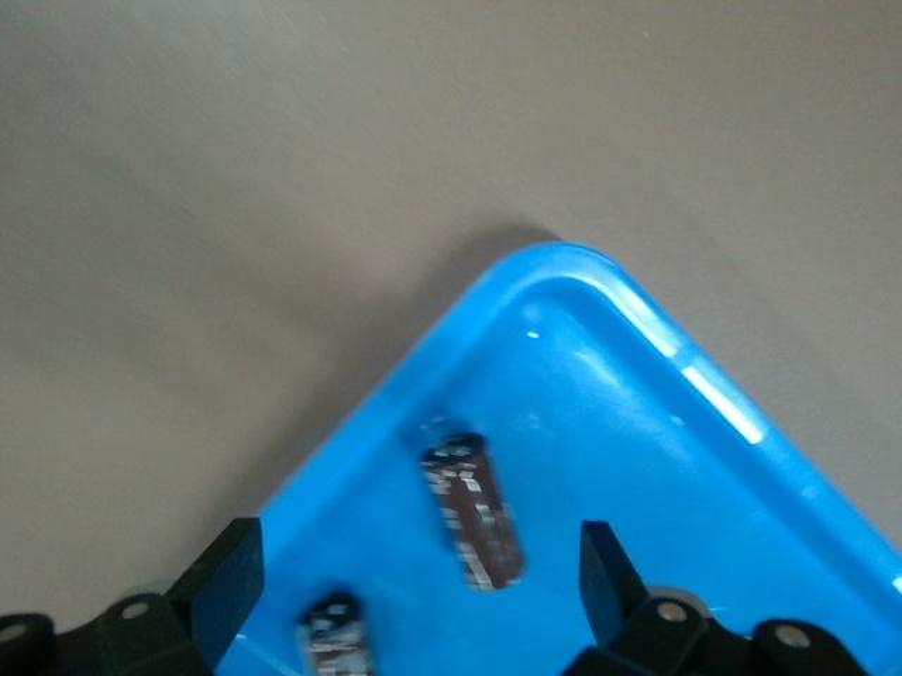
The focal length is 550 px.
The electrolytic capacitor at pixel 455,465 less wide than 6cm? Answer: yes
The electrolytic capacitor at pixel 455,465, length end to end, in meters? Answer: approximately 0.065m
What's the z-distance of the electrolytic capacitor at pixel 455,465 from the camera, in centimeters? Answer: approximately 21.6cm
